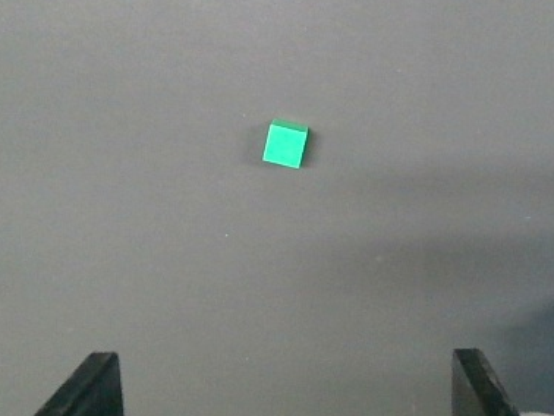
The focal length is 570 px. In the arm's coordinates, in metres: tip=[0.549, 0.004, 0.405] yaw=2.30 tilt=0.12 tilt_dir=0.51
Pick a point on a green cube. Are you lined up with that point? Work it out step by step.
Green cube: pixel (285, 145)
Where the gripper would land: (325, 149)
Offset right in the picture ~ -0.037 m
Offset up in the picture ~ 0.009 m
Picture right, in the arm's axes = (cos(yaw), sin(yaw)) = (cos(2.30), sin(2.30)) = (-0.666, 0.746)
Picture up, in the arm's axes = (-sin(yaw), cos(yaw)) = (-0.746, -0.666)
Move = offset right * picture right + offset up * picture up = -0.037 * (-0.666, 0.746) + 0.009 * (-0.746, -0.666) = (0.018, -0.034) m
New position = tip + move = (0.549, 0.004) + (0.018, -0.034) = (0.567, -0.030) m
Distance to move = sqrt(0.018**2 + (-0.034)**2) = 0.038 m
Lined up (within 0.02 m)? 0.038 >= 0.02, so no
